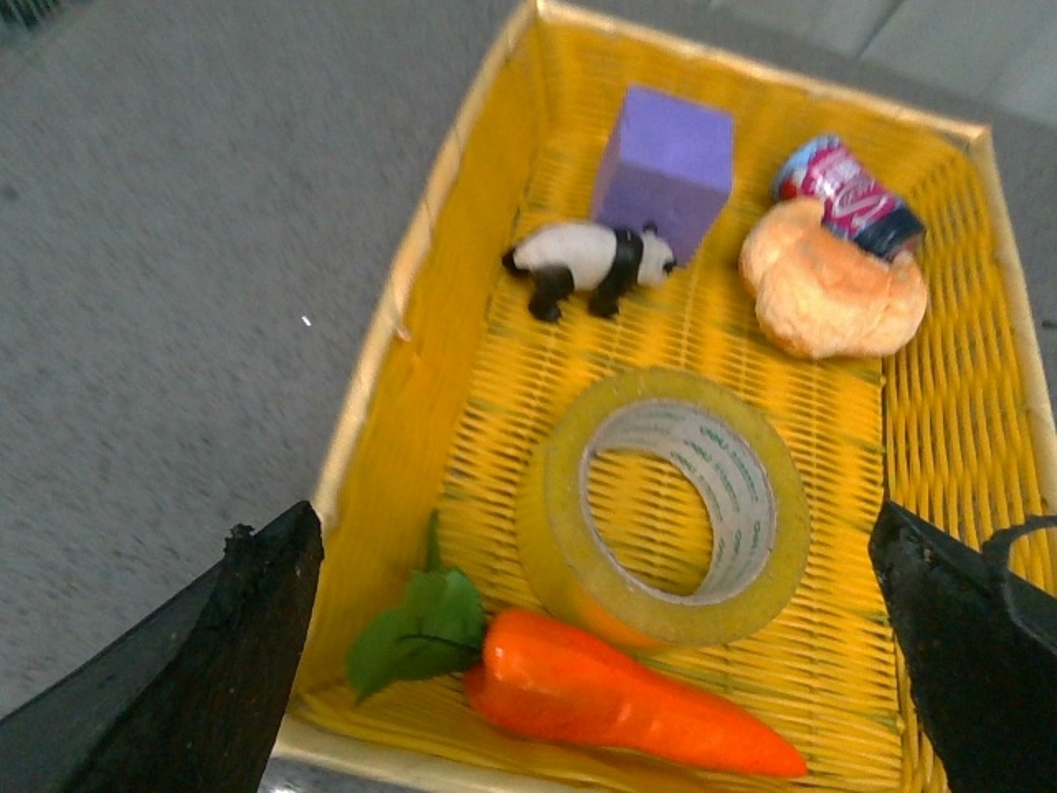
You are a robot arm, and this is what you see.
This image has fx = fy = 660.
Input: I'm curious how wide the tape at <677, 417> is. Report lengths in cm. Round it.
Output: 12 cm wide.
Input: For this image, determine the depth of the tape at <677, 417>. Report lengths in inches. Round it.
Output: The tape at <677, 417> sits about 11 in away.
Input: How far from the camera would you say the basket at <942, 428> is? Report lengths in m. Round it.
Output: Looks like 0.32 m.
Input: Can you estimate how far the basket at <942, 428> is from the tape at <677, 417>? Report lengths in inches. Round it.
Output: The distance is about 6 in.
